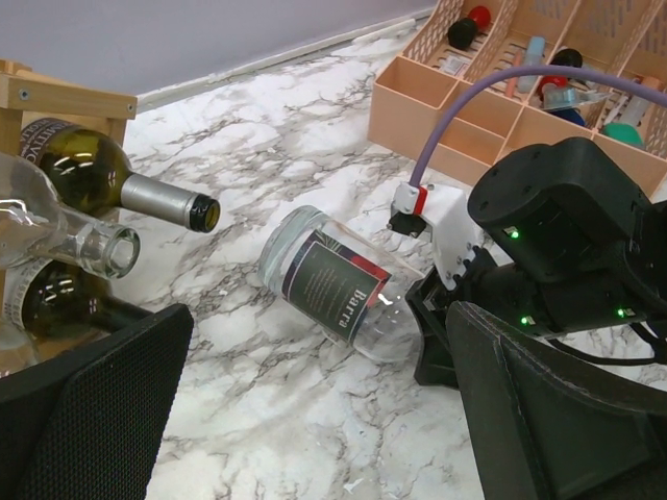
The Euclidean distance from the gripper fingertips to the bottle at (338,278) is 9.4 inches.
